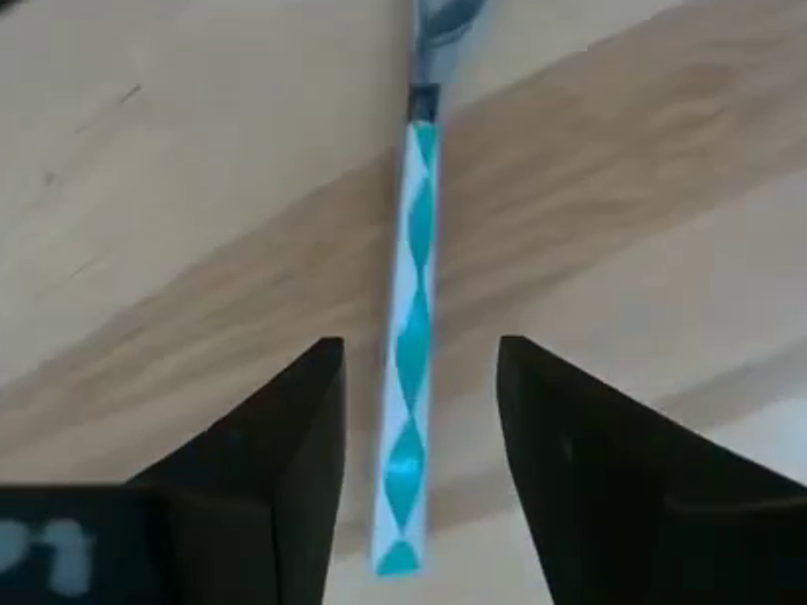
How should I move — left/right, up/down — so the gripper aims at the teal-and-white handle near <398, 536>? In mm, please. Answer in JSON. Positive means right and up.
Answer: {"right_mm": -3, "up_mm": -70}
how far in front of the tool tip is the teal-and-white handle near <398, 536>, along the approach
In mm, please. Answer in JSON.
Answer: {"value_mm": 35}
